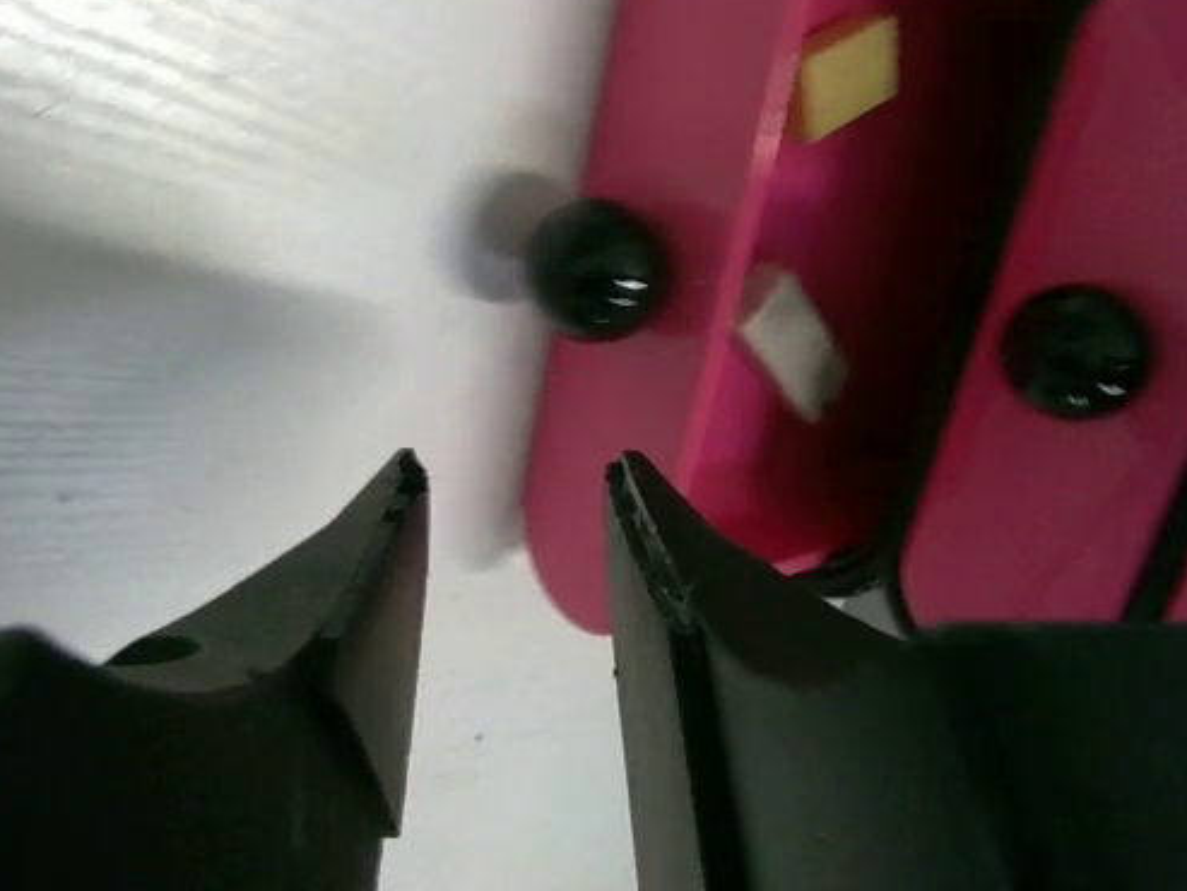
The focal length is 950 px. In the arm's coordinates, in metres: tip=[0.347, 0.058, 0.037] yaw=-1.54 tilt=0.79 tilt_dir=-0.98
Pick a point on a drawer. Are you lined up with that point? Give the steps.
Drawer: at (706, 97)
Going straight down, the gripper lands at: (331, 346)
Offset right in the image: about 0.069 m
Offset up in the image: about 0.044 m
Image right, in the arm's axes = (cos(yaw), sin(yaw)) = (cos(-1.54), sin(-1.54)) = (0.031, -1.000)
Image up, in the arm's axes = (-sin(yaw), cos(yaw)) = (1.000, 0.031)
Move = offset right * image right + offset up * image up = 0.069 * (0.031, -1.000) + 0.044 * (1.000, 0.031) = (0.046, -0.068) m
New position = tip + move = (0.347, 0.058) + (0.046, -0.068) = (0.393, -0.010) m
Length of the move = sqrt(0.046^2 + (-0.068)^2) = 0.082 m
Lined up (within 0.02 m)? 0.082 >= 0.02, so no
